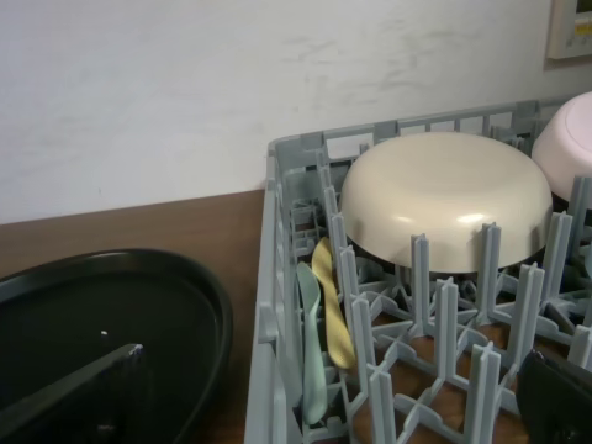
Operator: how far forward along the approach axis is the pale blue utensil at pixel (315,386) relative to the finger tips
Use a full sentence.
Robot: Projected onto the approach axis, the distance from the fingertips to the pale blue utensil at pixel (315,386) comes to 12.0 centimetres.
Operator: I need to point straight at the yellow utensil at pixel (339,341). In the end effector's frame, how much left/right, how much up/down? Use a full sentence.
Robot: The gripper should go 0.3 centimetres to the right and 13.0 centimetres down.
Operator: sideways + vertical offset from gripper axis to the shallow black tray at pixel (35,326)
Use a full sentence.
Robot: It's 29.6 centimetres to the left and 18.5 centimetres down in the gripper's frame.
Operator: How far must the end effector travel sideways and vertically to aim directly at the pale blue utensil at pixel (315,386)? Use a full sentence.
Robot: The lateral and vertical move bringing the gripper in line with the pale blue utensil at pixel (315,386) is 1.3 centimetres to the left and 13.6 centimetres down.
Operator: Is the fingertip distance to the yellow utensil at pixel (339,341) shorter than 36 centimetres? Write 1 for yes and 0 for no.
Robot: 1
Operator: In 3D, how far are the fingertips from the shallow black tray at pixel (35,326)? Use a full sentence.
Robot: Measured from the fingertips, the shallow black tray at pixel (35,326) is 42.2 centimetres away.
